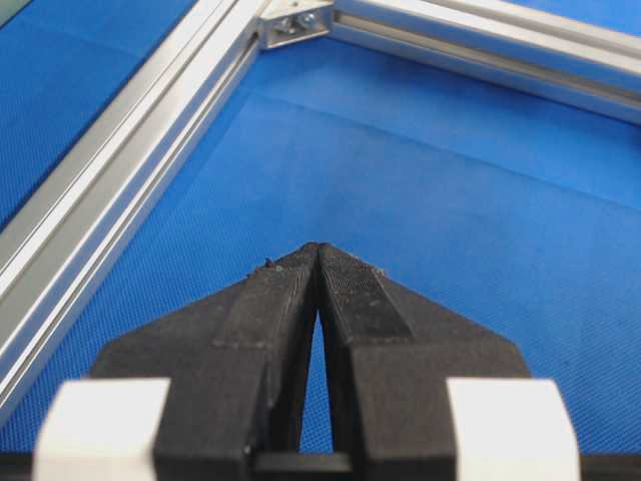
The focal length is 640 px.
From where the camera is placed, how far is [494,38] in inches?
11.74

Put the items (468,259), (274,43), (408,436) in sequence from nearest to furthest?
(408,436)
(468,259)
(274,43)

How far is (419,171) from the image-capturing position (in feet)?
0.945

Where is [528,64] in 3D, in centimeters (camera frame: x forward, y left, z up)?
(31.0, -10.7, 8.4)

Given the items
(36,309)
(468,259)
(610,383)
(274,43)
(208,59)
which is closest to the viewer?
(36,309)

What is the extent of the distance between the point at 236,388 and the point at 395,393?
17 millimetres

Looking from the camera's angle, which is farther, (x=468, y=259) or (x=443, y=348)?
(x=468, y=259)

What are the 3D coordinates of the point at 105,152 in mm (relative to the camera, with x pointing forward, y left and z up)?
(251, 80, 33)

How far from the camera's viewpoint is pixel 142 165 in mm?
247

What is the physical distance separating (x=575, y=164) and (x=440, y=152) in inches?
2.48

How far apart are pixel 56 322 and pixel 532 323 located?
0.176 metres

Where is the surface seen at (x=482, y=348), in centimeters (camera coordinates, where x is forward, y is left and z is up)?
(7.4, -2.0, -1.3)

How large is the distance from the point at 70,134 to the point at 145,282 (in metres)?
0.091

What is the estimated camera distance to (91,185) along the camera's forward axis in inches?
9.52

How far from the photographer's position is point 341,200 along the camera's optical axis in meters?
0.275

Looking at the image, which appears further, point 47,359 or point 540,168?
point 540,168

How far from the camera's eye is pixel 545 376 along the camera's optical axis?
0.231m

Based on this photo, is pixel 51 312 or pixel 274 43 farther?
pixel 274 43

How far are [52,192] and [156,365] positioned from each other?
0.183 meters

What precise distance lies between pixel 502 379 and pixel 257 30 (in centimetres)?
28.6

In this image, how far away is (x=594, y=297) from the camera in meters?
0.252

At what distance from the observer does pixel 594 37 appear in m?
0.290

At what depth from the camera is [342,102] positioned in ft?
1.026
